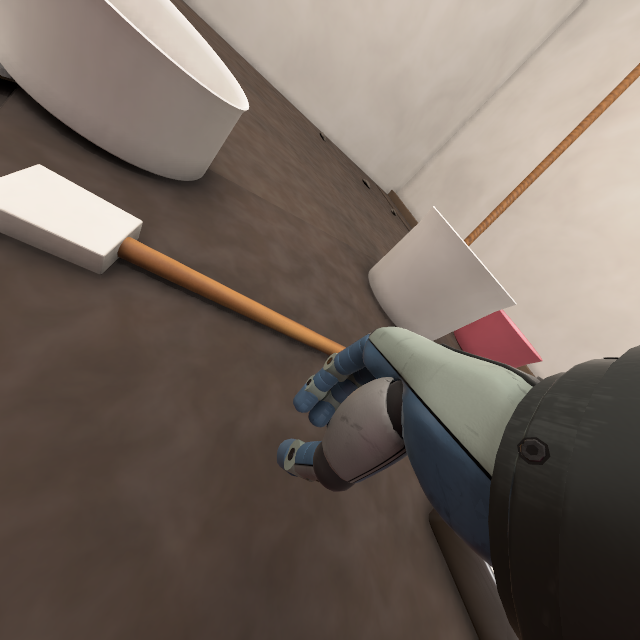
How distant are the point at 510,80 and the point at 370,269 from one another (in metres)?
2.422

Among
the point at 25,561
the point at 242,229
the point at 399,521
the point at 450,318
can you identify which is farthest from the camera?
the point at 450,318

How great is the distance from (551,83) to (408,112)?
94.4 cm

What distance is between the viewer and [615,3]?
1448 mm

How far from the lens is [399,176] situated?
2.263m

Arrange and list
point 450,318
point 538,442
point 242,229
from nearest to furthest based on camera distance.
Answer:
point 538,442, point 242,229, point 450,318

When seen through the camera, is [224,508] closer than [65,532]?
No

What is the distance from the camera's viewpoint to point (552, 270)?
59.10 inches

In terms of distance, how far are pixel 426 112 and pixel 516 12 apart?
0.643 m

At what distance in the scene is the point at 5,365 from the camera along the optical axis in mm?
145

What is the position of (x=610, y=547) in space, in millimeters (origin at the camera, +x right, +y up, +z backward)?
(29, -23, -24)

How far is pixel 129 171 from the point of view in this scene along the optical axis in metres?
0.297

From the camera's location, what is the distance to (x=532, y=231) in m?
1.597

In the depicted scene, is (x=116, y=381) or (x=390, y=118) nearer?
(x=116, y=381)

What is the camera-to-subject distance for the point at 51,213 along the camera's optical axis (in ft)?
0.607

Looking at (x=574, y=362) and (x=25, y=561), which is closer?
(x=25, y=561)

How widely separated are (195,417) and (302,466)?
0.452 ft

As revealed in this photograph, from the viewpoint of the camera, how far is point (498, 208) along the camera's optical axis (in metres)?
1.141

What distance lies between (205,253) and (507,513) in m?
0.343

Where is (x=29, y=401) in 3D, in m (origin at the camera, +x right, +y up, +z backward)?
(-0.178, -0.050, -0.143)

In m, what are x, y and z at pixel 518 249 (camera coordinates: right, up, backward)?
(1.395, 0.496, -1.640)

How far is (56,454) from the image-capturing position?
139 mm

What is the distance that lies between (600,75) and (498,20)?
0.727 m
